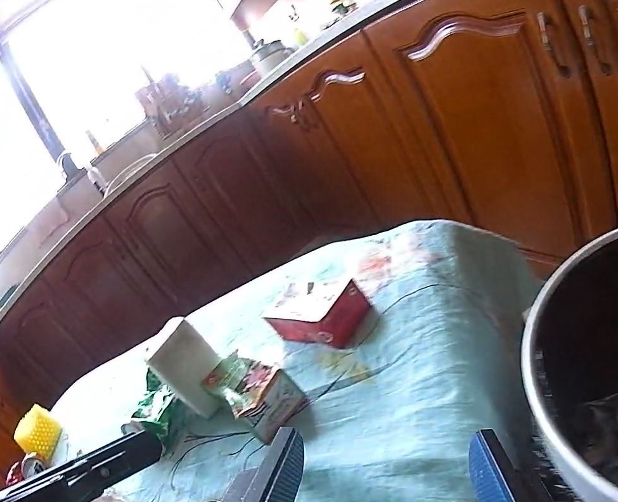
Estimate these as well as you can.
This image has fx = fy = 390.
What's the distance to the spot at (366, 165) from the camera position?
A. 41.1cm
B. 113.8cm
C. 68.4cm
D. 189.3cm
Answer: B.
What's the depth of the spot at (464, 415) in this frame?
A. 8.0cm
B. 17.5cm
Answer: B.
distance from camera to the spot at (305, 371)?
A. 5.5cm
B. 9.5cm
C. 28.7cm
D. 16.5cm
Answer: C.
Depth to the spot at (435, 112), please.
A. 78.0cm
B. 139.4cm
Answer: A.
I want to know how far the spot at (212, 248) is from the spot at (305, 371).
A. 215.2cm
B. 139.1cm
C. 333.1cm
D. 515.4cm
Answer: B.
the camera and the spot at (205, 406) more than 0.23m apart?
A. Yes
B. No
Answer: A.
